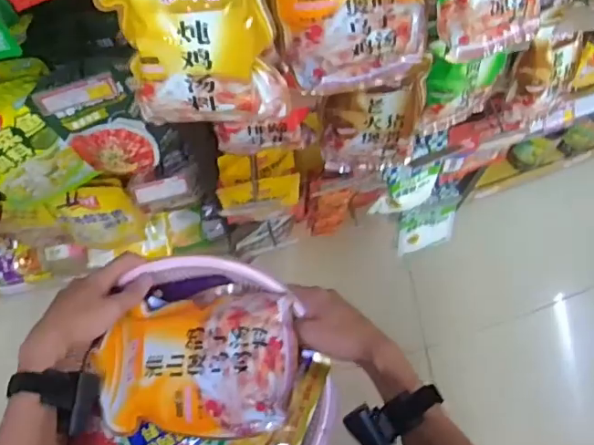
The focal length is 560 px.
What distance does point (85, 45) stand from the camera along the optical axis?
0.700 metres

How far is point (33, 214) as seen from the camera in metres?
0.989

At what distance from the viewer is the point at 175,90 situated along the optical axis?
1.538 feet

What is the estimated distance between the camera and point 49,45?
703mm

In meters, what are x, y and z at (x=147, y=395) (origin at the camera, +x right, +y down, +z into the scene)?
(-0.139, 0.173, 0.527)

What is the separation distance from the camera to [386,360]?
535 millimetres

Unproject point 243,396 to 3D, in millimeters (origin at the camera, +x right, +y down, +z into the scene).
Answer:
(-42, 161, 509)

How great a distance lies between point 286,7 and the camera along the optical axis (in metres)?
0.476

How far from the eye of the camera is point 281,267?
1.537 metres

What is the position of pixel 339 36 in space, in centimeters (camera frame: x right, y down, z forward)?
(4.5, -16.2, 48.8)

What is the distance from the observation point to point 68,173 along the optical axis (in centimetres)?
83.4

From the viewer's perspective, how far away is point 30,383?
1.530ft
